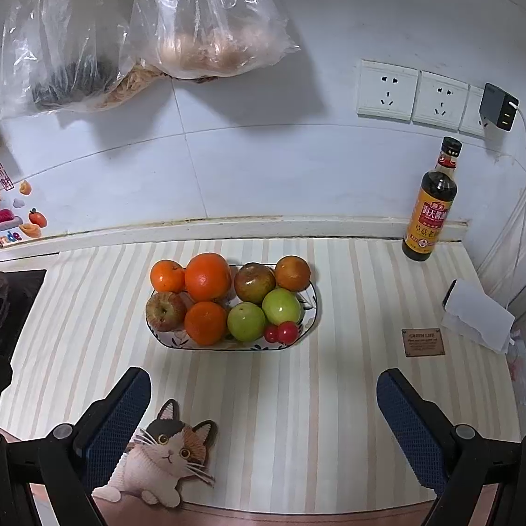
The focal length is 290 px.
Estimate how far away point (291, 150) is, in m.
0.42
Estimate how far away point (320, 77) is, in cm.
31.0
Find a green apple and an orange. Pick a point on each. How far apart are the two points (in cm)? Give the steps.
Green apple: at (281, 306), depth ≈ 40.9 cm
Orange: at (206, 317), depth ≈ 40.4 cm
Offset in the image plane ≈ 10.7 cm
Depth offset = 40.9 - 40.4 = 0.5 cm
Straight-line distance = √(offset in the image plane² + depth offset²) = √(10.7² + 0.5²) = 10.7 cm
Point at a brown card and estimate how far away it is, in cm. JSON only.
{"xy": [421, 342], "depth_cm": 41.0}
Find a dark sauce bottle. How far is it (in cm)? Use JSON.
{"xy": [436, 194], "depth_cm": 38.1}
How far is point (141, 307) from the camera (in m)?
0.49
